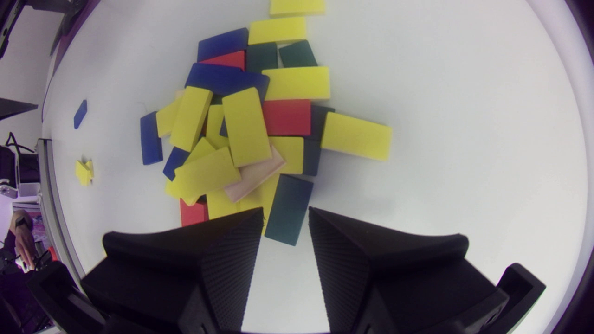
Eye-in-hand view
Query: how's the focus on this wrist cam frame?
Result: A bit soft and slightly blurry.
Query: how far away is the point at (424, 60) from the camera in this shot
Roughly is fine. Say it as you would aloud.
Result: One hundred eighteen millimetres.
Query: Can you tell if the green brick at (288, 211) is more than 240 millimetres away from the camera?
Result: No.
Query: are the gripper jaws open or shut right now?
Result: The gripper jaws are open, with a gap between the two fingers.
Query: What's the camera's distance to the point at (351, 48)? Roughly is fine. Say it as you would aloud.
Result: One hundred twenty-seven millimetres.
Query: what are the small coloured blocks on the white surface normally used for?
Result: They're normally used for stacking and building, as toys or in a game.
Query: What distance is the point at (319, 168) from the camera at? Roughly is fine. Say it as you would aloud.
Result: One hundred twenty-nine millimetres.
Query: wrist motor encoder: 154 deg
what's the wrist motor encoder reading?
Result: The wrist motor encoder reads 154 deg.
